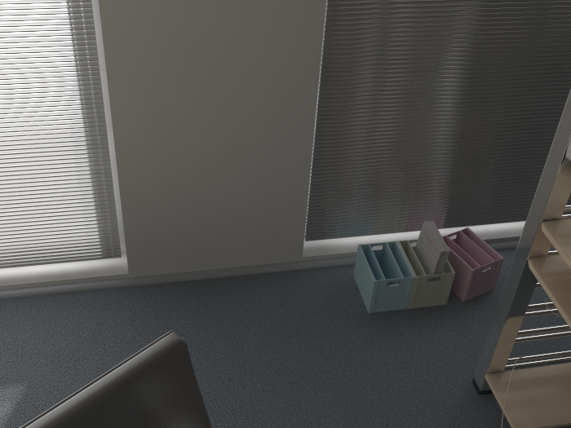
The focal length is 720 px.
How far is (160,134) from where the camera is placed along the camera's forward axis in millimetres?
2826

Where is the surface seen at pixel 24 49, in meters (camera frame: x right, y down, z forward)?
(-0.93, -0.59, 2.59)

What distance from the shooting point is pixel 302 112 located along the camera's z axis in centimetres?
290

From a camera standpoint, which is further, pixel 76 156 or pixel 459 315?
pixel 459 315

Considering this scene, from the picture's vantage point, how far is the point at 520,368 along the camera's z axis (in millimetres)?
2987

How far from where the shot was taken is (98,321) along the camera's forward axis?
306 centimetres

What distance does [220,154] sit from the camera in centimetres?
294

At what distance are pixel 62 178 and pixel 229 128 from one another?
28.1 inches

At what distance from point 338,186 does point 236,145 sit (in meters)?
0.57

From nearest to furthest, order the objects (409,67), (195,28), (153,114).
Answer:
(195,28)
(153,114)
(409,67)

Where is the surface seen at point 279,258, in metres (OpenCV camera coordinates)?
(-0.03, 0.20, 3.36)

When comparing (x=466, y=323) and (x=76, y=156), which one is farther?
(x=466, y=323)

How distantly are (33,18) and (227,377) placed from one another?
1516 mm

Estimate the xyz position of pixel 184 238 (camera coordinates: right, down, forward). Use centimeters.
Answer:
(-44, 11, 317)

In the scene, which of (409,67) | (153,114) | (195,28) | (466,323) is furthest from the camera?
(466,323)

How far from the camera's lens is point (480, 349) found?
3059 mm

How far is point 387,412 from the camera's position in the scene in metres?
2.78

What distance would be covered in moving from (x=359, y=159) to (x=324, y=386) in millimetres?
995

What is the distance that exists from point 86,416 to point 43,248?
1.79 m

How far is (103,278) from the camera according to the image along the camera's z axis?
3218 mm

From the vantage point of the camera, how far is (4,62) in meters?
2.59

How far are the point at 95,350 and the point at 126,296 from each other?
1.08 ft

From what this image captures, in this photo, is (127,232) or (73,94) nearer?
(73,94)
